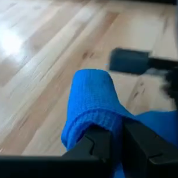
Could you work out the distance between the blue bandage at pixel column 94, row 120 and point column 91, row 4?
Answer:
Approximately 41.2 cm.
Could you work out the distance between point column 37, row 61 and point column 143, row 156?
Answer:
Approximately 27.0 cm.
Could you work out the distance between point column 164, row 20 and point column 35, row 59?
Answer:
Approximately 25.7 cm.
